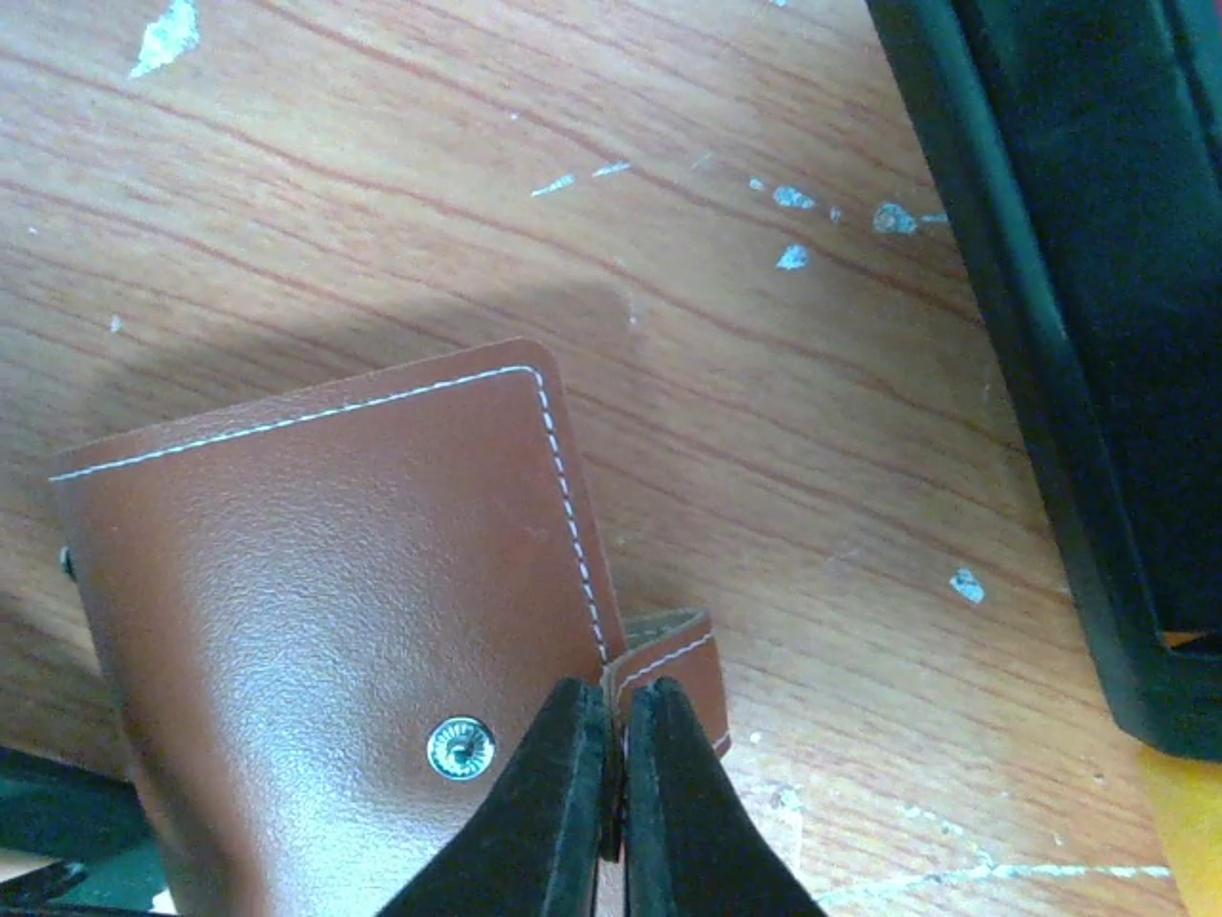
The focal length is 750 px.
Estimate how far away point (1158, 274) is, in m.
0.078
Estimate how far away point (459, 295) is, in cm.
11.6
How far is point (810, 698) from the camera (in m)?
0.122
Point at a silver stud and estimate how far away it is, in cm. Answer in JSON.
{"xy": [461, 744], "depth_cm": 11.0}
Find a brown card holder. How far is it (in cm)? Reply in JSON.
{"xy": [325, 572], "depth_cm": 10.5}
